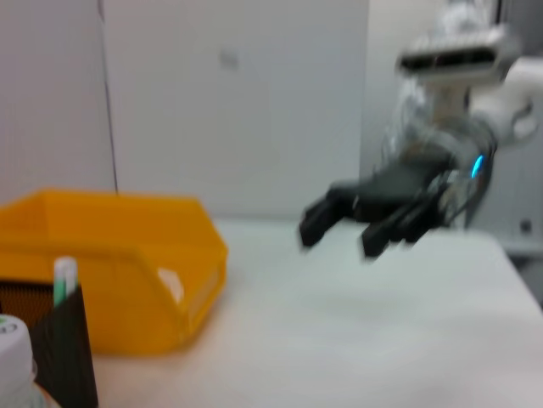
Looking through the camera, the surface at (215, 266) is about 56 centimeters away.
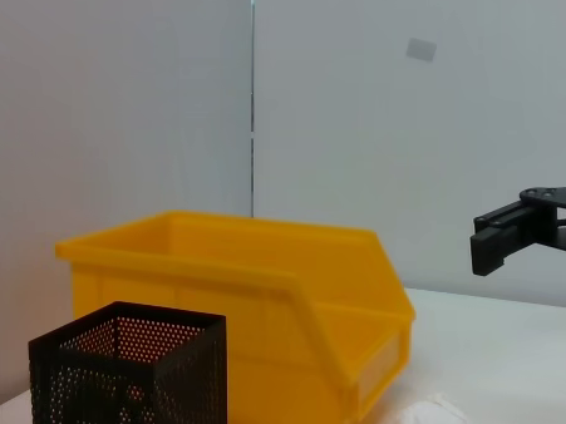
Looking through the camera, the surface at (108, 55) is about 66 centimeters away.
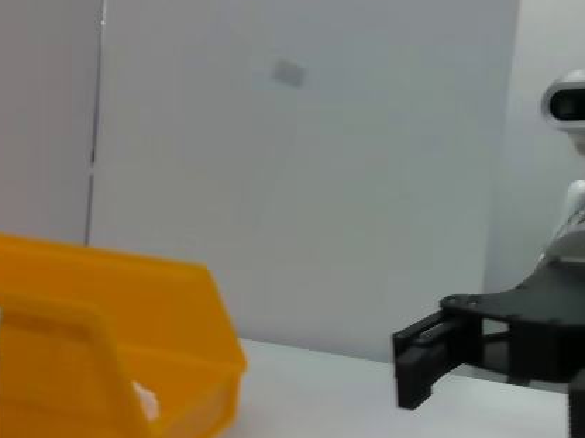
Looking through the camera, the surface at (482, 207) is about 80 centimeters away.
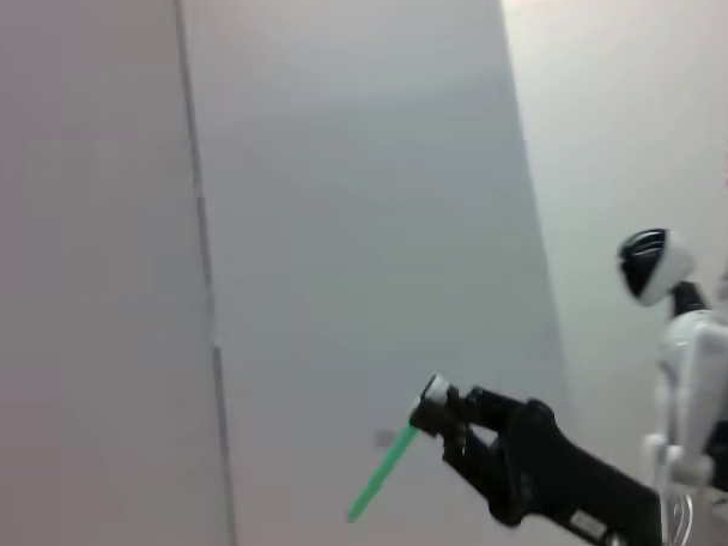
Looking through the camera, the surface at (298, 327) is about 87 centimeters away.
